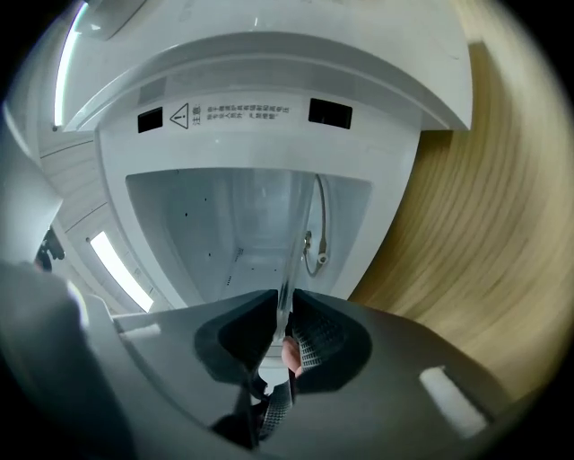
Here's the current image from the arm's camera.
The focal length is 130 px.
Q1. is the camera less than 8cm away from the point at (178, 278)
A1. No

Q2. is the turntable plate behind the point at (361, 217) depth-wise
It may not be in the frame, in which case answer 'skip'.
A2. skip

